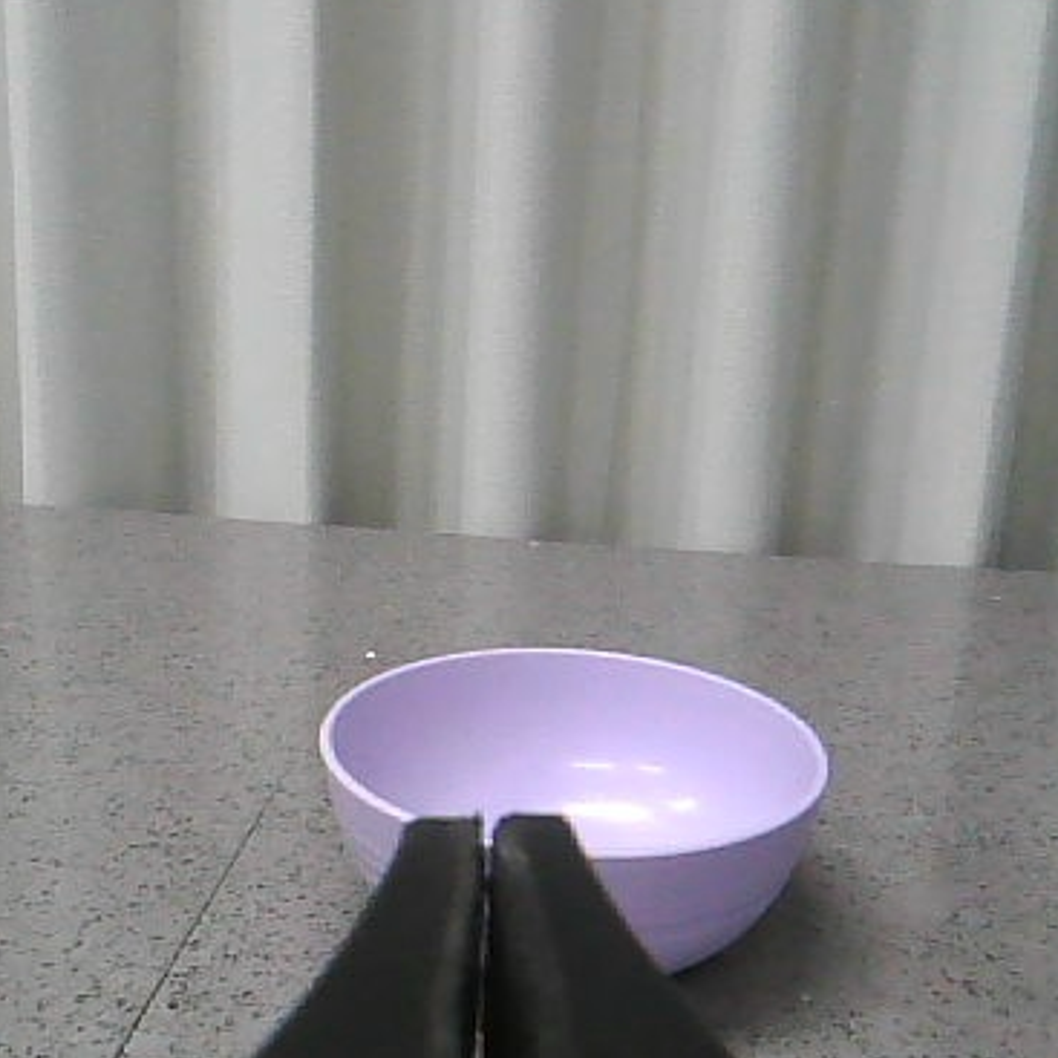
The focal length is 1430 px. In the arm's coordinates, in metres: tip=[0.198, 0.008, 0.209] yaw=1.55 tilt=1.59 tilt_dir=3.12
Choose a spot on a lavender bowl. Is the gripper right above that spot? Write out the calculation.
Lavender bowl: at (687, 782)
Where the gripper would land: below the image
Gap right in the image: about 0.064 m
Gap up in the image: about 0.268 m
Image right, in the arm's axes = (cos(yaw), sin(yaw)) = (cos(1.55), sin(1.55)) = (0.021, 1.000)
Image up, in the arm's axes = (-sin(yaw), cos(yaw)) = (-1.000, 0.021)
Move = gap right * image right + gap up * image up = 0.064 * (0.021, 1.000) + 0.268 * (-1.000, 0.021) = (-0.267, 0.070) m
New position = tip + move = (0.198, 0.008) + (-0.267, 0.070) = (-0.069, 0.078) m
Length of the move = sqrt((-0.267)^2 + 0.070^2) = 0.276 m
Lined up (within 0.02 m)? 0.276 >= 0.02, so no
